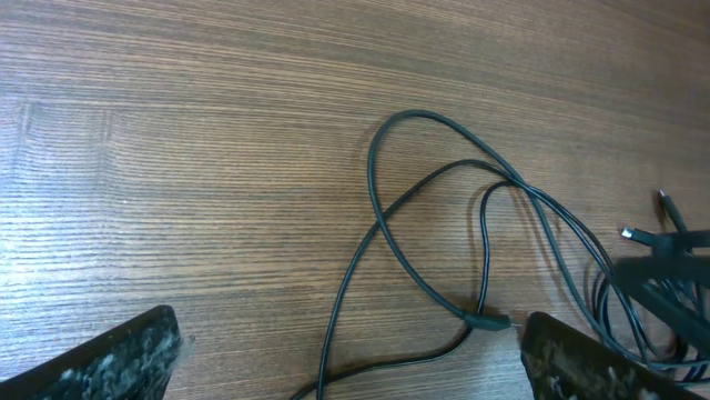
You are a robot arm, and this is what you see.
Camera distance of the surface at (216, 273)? about 7.7 in
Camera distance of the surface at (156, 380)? about 3.3 in
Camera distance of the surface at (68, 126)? about 7.5 in
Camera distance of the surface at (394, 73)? about 10.5 in
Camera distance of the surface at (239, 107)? about 8.8 in
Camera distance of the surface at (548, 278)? about 10.5 in
